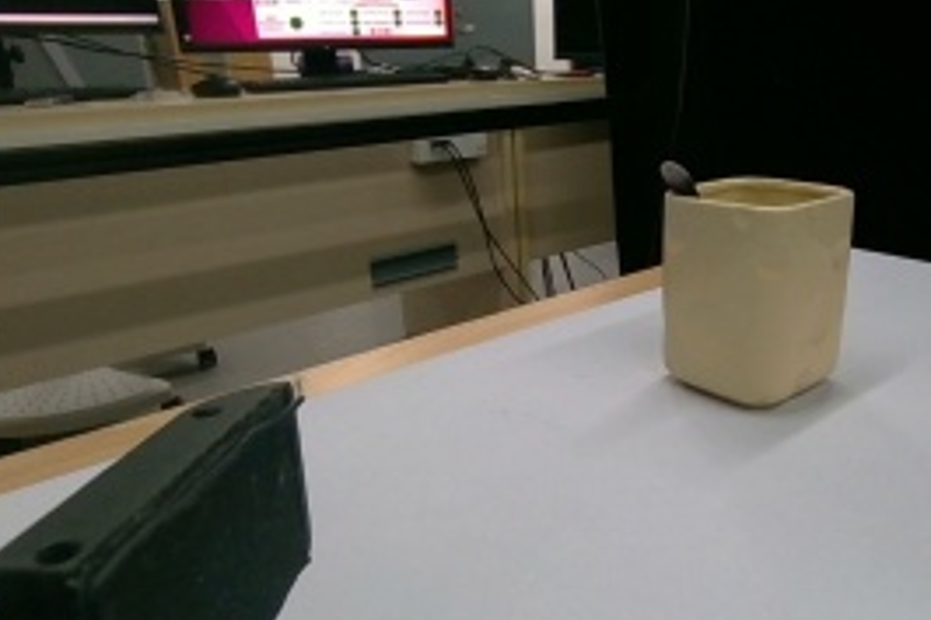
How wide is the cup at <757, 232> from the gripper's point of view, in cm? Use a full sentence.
The real width of the cup at <757, 232> is roughly 9.8cm.
